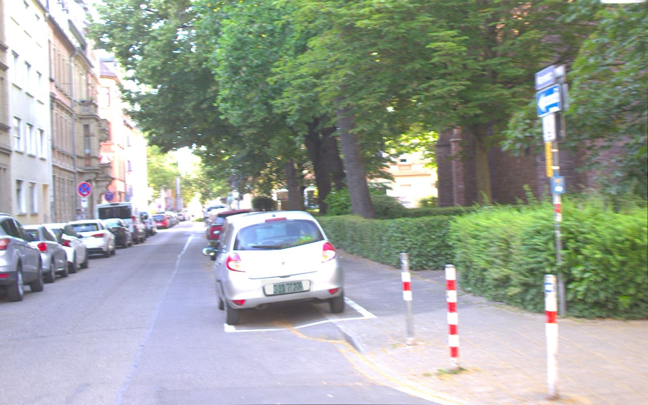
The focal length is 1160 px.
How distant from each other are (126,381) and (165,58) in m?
34.6

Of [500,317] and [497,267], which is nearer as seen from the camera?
[500,317]

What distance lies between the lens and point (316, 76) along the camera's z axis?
2612 cm

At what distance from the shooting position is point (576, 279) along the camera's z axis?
13380mm

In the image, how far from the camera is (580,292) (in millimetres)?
13342

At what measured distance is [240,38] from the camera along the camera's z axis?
2902cm

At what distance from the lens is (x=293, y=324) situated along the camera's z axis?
1573cm

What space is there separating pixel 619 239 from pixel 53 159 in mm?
46908

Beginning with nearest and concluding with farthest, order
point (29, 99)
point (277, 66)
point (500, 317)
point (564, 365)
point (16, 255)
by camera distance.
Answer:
1. point (564, 365)
2. point (500, 317)
3. point (16, 255)
4. point (277, 66)
5. point (29, 99)

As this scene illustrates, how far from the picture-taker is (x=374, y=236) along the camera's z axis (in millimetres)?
29361

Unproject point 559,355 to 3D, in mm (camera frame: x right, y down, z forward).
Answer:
(2289, 1499, 11128)

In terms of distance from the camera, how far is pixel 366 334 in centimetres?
1327

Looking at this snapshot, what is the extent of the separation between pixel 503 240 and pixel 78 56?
59151mm

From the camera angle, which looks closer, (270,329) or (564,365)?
(564,365)

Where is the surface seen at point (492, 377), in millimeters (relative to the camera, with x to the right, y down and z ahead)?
(1523, 1585, 10304)

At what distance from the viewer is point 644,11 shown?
59.3 ft

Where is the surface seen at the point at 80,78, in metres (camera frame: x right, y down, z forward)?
(-14.99, -7.37, 71.72)

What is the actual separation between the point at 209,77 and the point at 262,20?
1512 centimetres

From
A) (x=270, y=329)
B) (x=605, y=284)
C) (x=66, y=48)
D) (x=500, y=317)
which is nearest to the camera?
(x=605, y=284)

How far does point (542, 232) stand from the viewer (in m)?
13.9

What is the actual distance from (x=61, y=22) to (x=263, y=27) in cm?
3496

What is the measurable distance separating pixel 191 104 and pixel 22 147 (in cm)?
753

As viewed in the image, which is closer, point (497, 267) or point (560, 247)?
point (560, 247)
